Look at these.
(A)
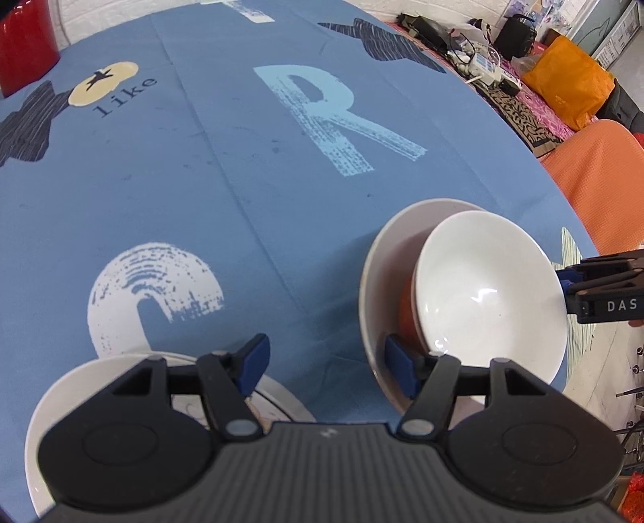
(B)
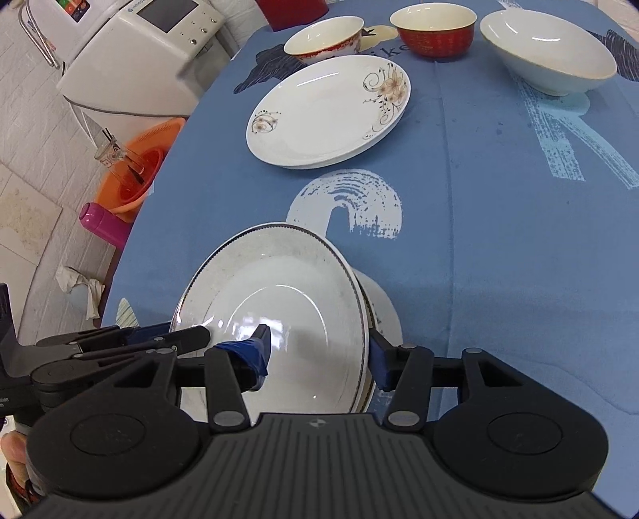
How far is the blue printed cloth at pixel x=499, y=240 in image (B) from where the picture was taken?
18.4cm
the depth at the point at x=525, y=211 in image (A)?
30.8cm
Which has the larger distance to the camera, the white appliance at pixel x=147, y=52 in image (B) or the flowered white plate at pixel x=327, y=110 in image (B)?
the white appliance
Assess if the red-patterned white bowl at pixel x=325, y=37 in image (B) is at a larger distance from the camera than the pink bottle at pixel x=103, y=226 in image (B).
no
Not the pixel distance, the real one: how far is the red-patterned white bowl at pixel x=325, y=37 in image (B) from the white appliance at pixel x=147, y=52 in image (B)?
41.2cm
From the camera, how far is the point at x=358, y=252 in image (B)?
22.4cm
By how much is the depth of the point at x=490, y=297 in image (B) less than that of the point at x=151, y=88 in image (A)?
8.0cm
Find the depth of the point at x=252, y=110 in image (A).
26.4cm
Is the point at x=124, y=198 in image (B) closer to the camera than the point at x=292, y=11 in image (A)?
no
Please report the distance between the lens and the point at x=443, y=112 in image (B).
24.7cm
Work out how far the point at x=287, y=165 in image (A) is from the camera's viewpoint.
24.4cm
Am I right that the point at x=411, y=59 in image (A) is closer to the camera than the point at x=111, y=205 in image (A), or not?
no
